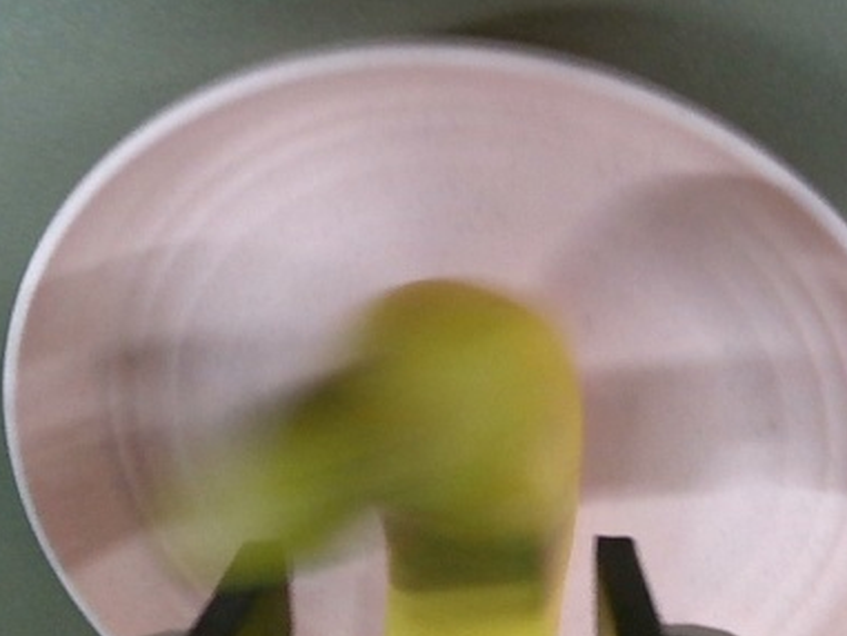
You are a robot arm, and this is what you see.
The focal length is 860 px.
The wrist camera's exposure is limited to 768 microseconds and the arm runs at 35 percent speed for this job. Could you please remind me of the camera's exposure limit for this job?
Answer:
The camera's exposure limit is 768 microseconds.
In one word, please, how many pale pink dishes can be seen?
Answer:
One
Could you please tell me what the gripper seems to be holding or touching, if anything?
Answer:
A blurred yellow-green object appears between the gripper's jaws, but it is too blurry to tell for sure what it is or whether it is gripped.
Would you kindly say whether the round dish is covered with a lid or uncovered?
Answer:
The round dish is uncovered.
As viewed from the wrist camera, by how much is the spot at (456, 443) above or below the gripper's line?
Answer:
3.3 cm up
